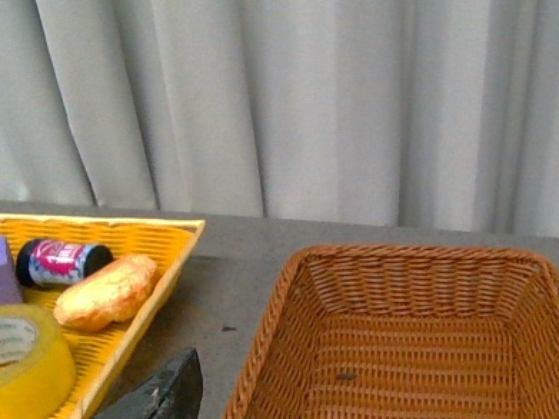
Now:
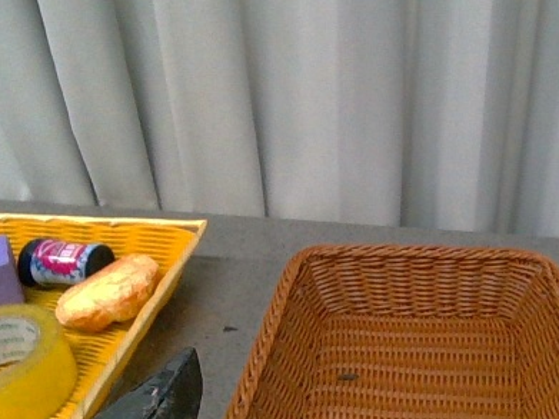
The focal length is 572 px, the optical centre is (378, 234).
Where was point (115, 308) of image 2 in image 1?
[113, 308]
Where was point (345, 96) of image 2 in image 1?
[343, 96]
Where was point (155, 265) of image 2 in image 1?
[153, 265]
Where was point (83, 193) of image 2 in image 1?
[81, 194]
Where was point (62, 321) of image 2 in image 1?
[60, 321]
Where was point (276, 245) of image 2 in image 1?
[274, 245]
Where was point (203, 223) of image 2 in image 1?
[202, 223]
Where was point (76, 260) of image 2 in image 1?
[74, 261]
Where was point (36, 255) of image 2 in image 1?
[34, 255]
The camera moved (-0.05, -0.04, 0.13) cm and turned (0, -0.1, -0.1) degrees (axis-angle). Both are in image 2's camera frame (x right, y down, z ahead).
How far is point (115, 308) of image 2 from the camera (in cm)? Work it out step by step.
Same point in image 1: (113, 308)
Lens distortion: small
Without the rotation = (113, 308) rotated by (0, 0.1, 0.1) degrees = (114, 307)
Disparity in x = 114 - 115 = -1 px, too small to triangulate
Depth ≈ 50.2 cm
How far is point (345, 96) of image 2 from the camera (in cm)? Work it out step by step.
Same point in image 1: (343, 96)
Lens distortion: small
Without the rotation = (343, 96) rotated by (0, 0.1, 0.1) degrees = (344, 96)
Disparity in x = 344 - 345 = -1 px, too small to triangulate
Depth ≈ 62.4 cm
